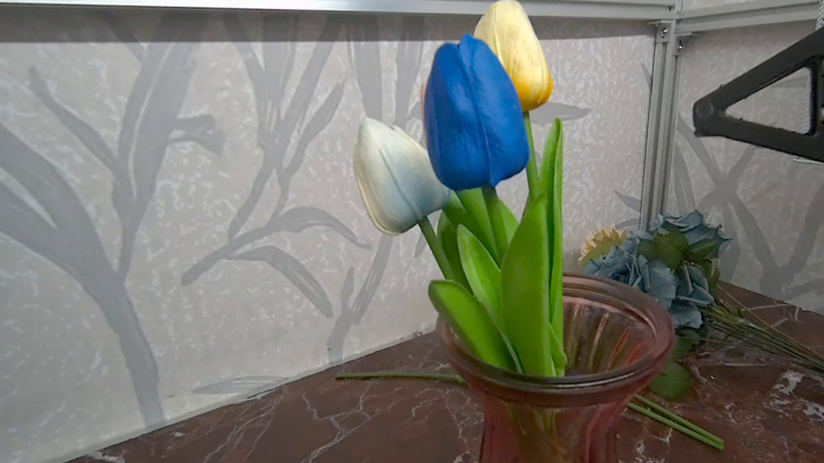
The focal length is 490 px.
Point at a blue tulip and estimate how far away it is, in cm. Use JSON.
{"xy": [476, 134], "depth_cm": 13.8}
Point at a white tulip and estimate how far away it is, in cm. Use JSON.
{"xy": [403, 192], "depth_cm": 19.0}
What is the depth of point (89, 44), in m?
0.43
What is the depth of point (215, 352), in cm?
55.9
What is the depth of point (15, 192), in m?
0.43
